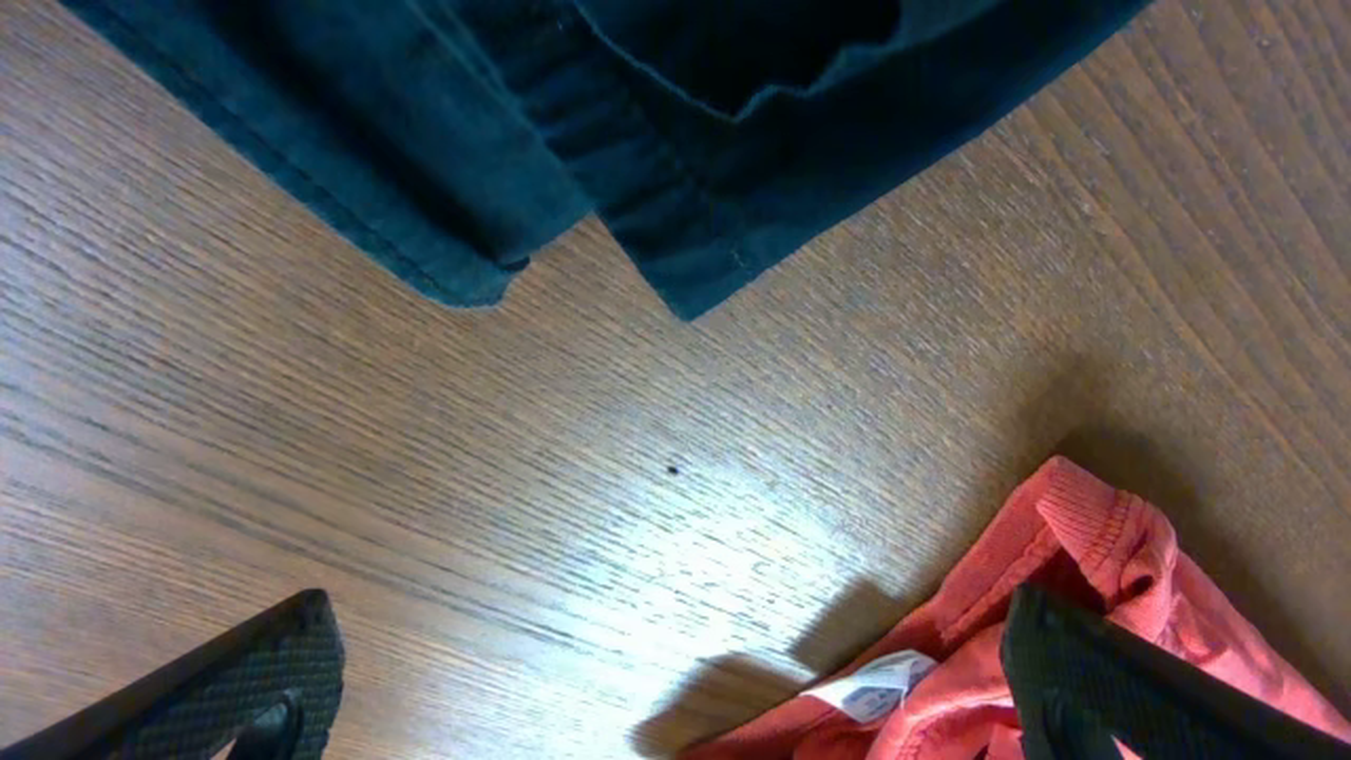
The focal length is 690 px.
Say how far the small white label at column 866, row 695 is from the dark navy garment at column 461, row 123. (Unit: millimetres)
Roughly 191 millimetres
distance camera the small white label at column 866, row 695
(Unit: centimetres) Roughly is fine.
Roughly 20 centimetres
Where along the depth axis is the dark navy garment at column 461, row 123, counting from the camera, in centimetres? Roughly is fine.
Roughly 9 centimetres
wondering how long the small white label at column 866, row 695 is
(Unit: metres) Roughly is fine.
Roughly 0.03 metres
